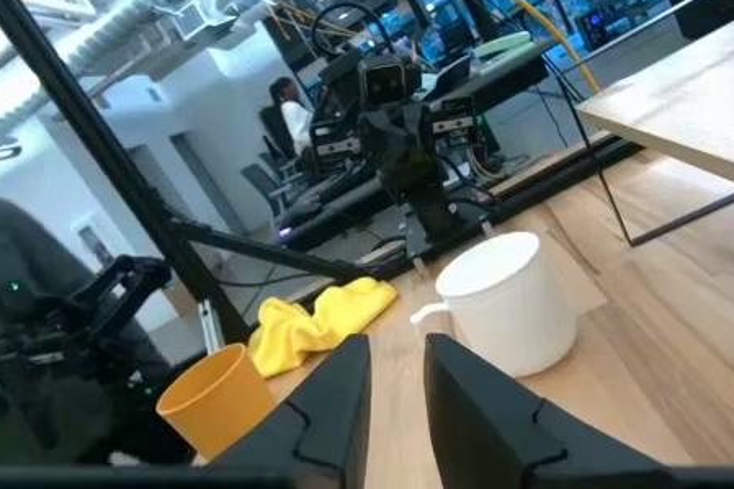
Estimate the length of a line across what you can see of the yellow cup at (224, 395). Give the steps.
True size ≈ 7.5 cm
Edge pixels: (177, 431), (257, 371)
Size in the image = √((257 - 177)² + (431 - 371)²) = 100 px
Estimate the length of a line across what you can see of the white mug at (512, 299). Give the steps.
True size ≈ 11.5 cm
Edge pixels: (446, 265), (576, 333)
Size in the image = √((576 - 446)² + (333 - 265)²) = 147 px
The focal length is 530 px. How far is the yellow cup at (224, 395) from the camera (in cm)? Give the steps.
Distance from the camera = focal length · true size / size in the image = 530 · 7.5 / 100 = 39.8 cm
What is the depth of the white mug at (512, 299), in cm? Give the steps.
Distance from the camera = focal length · true size / size in the image = 530 · 11.5 / 147 = 41.5 cm
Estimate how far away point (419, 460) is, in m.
0.398
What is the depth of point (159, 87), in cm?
475.1
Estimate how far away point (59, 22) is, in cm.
393.5
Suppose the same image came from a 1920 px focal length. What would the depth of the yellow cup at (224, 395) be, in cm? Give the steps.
Distance from the camera = focal length · true size / size in the image = 1920 · 7.5 / 100 = 144.0 cm
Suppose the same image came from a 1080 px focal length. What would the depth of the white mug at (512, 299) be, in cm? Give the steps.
Distance from the camera = focal length · true size / size in the image = 1080 · 11.5 / 147 = 84.5 cm
